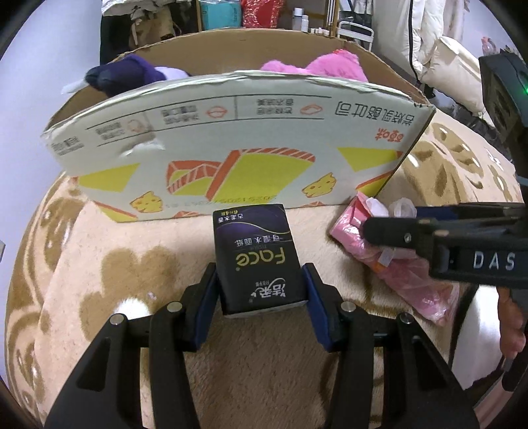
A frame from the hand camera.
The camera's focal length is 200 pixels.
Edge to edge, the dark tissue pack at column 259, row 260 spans 0.045 m.
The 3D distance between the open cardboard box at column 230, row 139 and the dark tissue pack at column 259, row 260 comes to 0.065 m.
